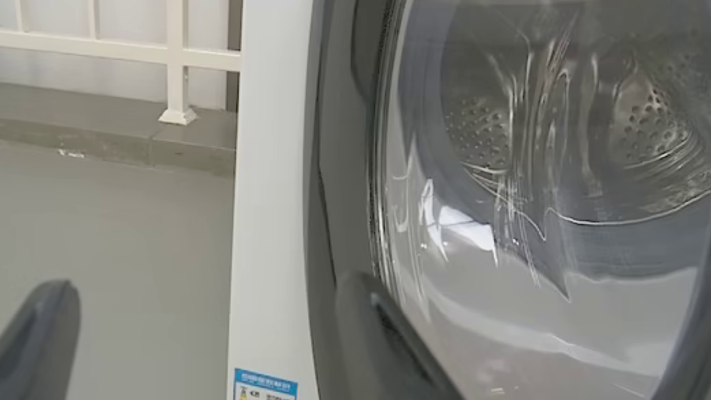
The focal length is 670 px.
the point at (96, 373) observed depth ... 79.2 centimetres.
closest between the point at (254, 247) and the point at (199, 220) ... The point at (254, 247).
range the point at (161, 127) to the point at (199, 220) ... 27.2 centimetres.
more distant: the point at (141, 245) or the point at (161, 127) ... The point at (161, 127).
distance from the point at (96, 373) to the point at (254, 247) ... 35.8 centimetres.
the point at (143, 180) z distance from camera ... 127.3 centimetres.
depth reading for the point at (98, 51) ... 128.7 centimetres.
